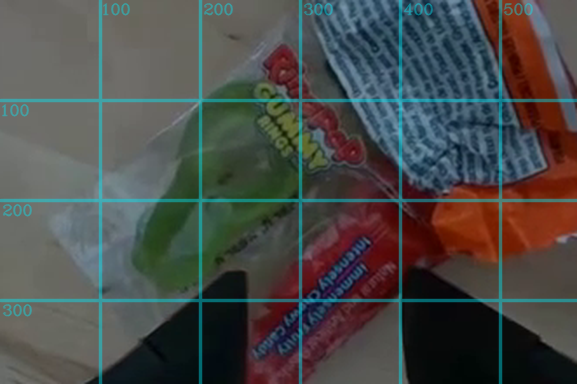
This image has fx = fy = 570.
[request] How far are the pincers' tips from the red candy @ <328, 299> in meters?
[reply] 0.008
